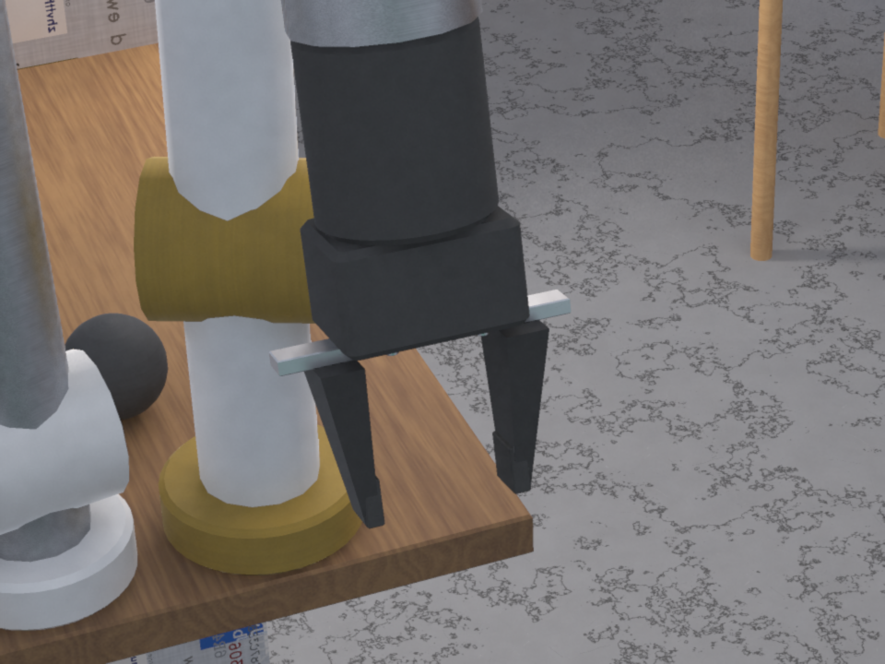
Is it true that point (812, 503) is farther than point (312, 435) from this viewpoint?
Yes

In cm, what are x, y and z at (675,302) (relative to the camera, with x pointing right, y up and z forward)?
(29.1, 3.7, 312.9)

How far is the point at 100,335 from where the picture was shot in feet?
5.295

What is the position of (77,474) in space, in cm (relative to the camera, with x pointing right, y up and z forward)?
(-21.0, -8.2, 143.9)

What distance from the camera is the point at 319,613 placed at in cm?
263.3

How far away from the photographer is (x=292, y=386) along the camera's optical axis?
1.474 metres

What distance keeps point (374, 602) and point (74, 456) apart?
4.058ft

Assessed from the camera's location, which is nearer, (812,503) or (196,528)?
(196,528)

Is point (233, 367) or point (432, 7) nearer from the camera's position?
point (432, 7)

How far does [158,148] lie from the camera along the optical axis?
1.971 meters

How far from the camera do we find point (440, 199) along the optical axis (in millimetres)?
861

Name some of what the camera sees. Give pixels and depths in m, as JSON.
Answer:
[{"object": "ball", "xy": [124, 359], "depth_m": 1.609}]

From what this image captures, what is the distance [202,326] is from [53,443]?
0.354ft

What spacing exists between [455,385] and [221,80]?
5.381 ft

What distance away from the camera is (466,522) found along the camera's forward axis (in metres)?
1.545

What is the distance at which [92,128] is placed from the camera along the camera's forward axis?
2.002 metres

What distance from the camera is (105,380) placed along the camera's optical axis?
160.8 centimetres
